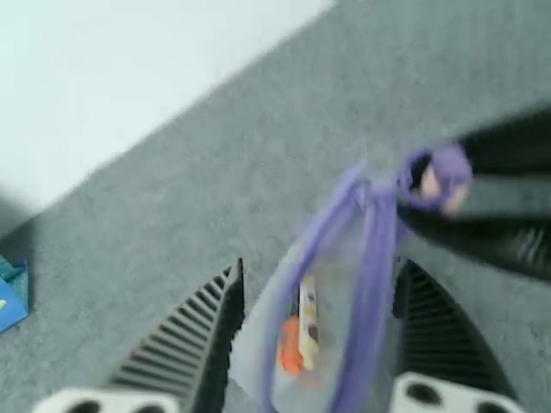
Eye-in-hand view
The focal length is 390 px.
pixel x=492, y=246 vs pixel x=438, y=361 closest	Pixel x=438, y=361
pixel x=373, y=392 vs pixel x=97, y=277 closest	Pixel x=373, y=392
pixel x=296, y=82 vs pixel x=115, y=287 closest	Pixel x=115, y=287
